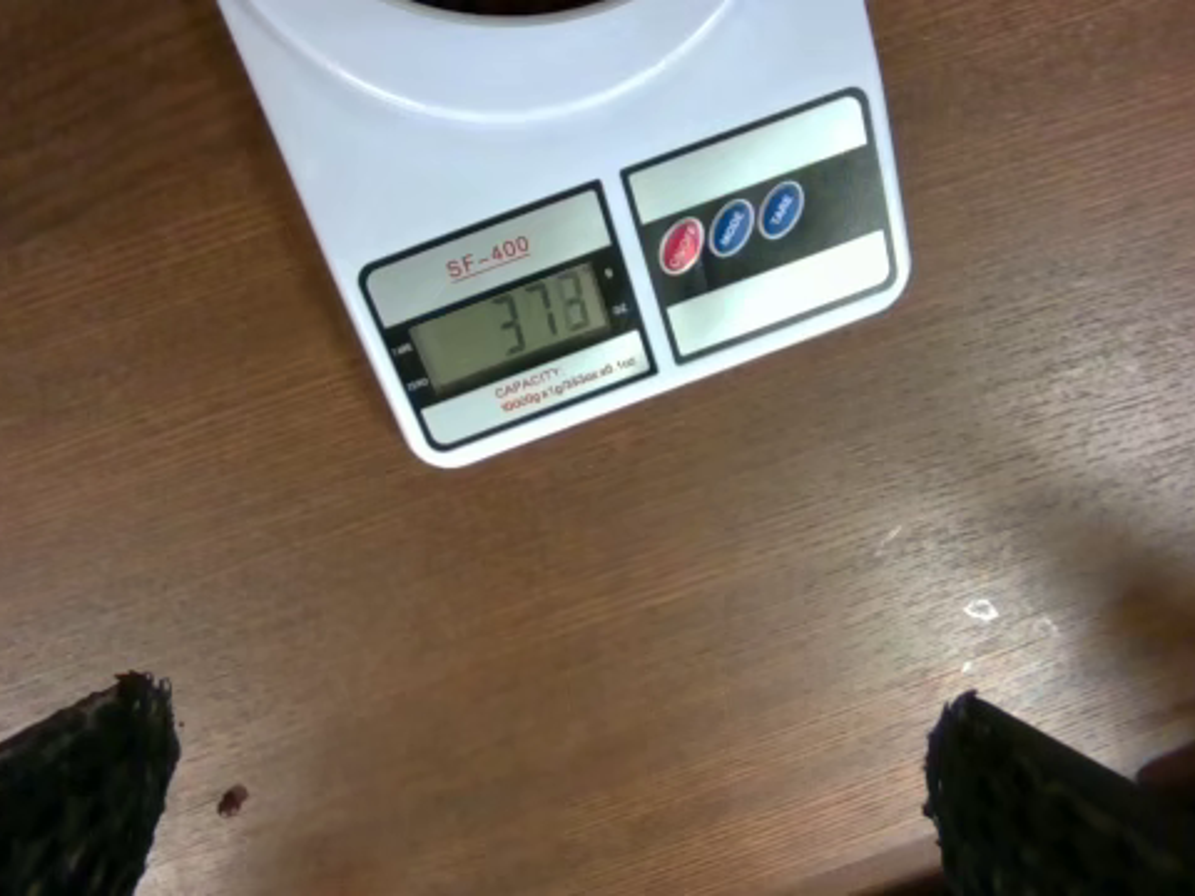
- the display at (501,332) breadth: 0.8 inches
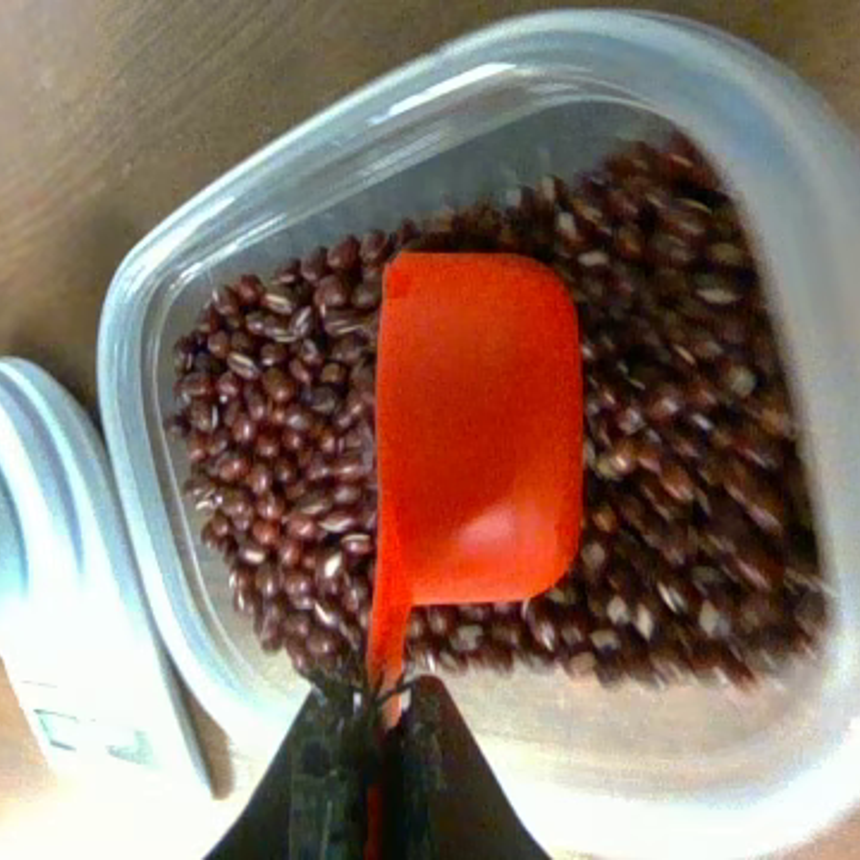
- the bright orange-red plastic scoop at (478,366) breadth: 1.3 inches
